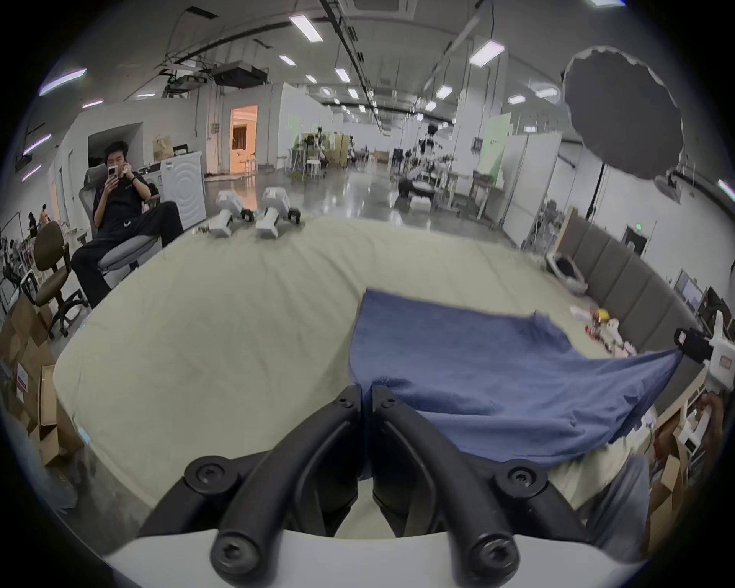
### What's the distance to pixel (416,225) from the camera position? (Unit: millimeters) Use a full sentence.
Pixel (416,225) has a depth from the camera of 2651 mm.

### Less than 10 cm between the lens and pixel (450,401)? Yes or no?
no

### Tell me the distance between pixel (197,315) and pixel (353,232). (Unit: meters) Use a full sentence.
The distance from pixel (197,315) to pixel (353,232) is 0.633 m.

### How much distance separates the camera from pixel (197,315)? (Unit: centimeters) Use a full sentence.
The camera is separated from pixel (197,315) by 38.5 cm.

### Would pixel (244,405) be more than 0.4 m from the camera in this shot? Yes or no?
no

